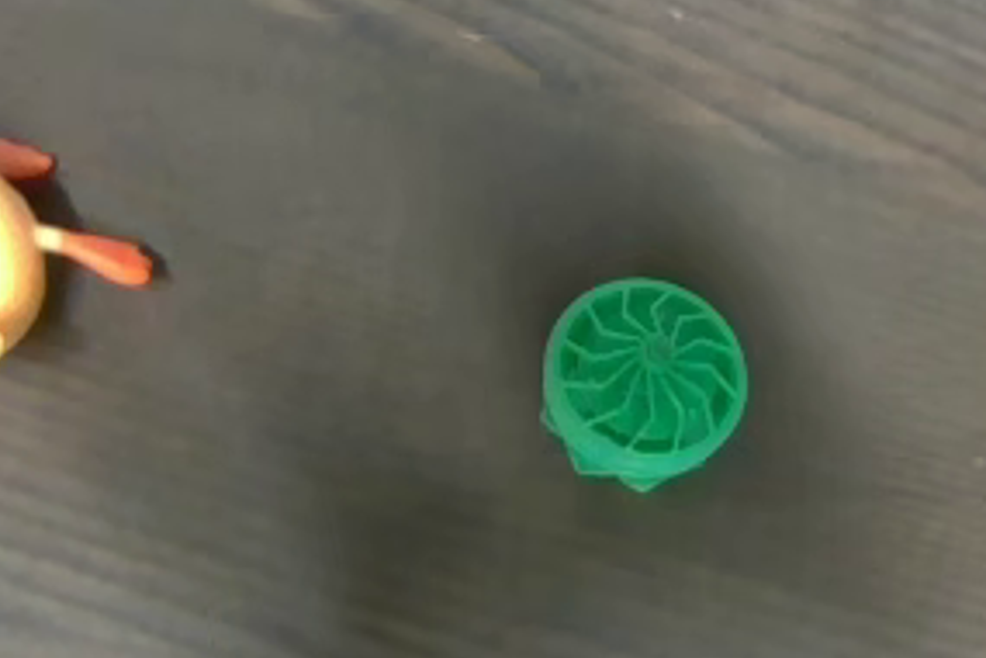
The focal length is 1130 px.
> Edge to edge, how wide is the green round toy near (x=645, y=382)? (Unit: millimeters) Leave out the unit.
51
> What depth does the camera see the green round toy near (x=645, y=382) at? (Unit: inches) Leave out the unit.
11.0
